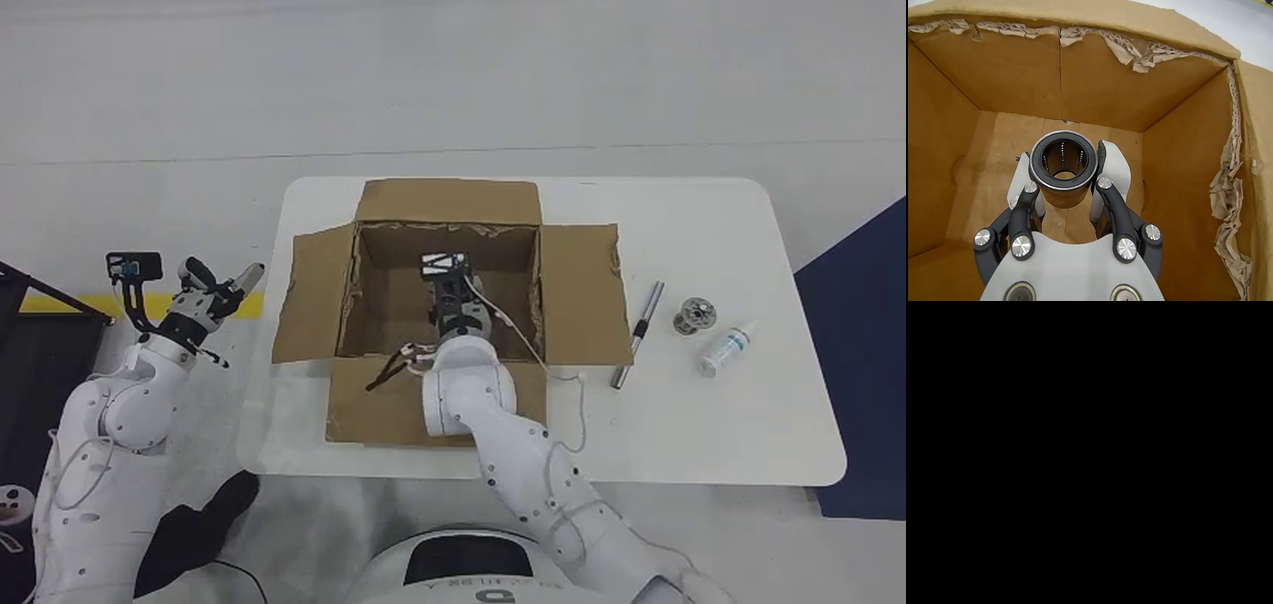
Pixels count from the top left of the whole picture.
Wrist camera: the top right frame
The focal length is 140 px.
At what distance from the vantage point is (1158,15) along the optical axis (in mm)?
130

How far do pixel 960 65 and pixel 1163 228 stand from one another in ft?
0.974

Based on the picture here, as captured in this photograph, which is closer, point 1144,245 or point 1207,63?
point 1144,245

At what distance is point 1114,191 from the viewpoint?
8.4cm

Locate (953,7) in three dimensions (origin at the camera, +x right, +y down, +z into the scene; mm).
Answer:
(-110, -117, 93)

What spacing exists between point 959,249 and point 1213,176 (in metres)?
0.312

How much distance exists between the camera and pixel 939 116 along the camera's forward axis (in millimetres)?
155

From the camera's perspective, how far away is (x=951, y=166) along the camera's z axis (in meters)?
0.187

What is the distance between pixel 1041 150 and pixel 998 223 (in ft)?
0.166

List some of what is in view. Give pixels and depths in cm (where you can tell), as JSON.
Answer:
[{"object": "black cylindrical bearing", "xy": [1063, 170]}, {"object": "box floor", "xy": [994, 151], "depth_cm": 22.0}]

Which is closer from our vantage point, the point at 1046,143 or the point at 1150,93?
the point at 1046,143

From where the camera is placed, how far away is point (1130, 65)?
0.432 ft

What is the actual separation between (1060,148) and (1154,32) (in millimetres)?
117

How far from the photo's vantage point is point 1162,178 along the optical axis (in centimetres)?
19.3

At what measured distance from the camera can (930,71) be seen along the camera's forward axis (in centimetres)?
13.3

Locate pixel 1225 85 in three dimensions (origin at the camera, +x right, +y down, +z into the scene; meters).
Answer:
(0.116, -0.056, 0.122)

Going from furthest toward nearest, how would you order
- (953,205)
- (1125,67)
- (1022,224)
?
(953,205) → (1125,67) → (1022,224)

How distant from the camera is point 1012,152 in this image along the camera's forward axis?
22.4cm
